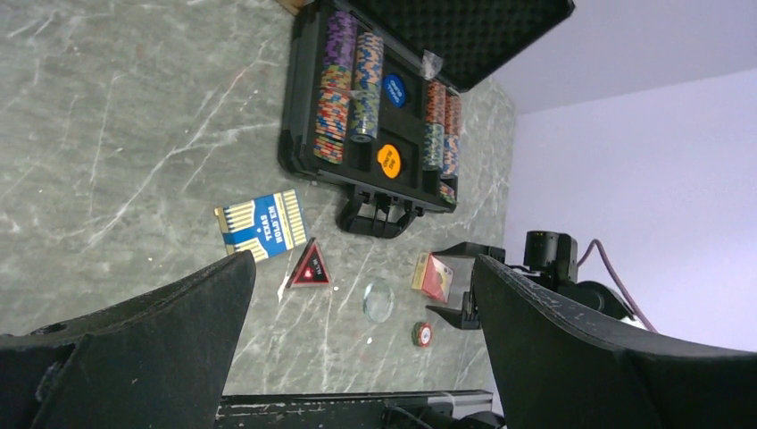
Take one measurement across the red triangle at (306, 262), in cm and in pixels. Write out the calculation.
True size ≈ 4.8 cm
Endpoints: (305, 246), (308, 285)
Size in the image = √((308 - 305)² + (285 - 246)²) = 39 px
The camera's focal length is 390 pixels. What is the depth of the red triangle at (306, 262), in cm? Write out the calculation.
Depth = focal length · true size / size in the image = 390 · 4.8 / 39 = 48.0 cm
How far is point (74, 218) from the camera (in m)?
0.31
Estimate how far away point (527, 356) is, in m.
0.10
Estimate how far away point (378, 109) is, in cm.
48.5
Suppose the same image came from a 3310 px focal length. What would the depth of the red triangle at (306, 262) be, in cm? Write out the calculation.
Depth = focal length · true size / size in the image = 3310 · 4.8 / 39 = 407.4 cm
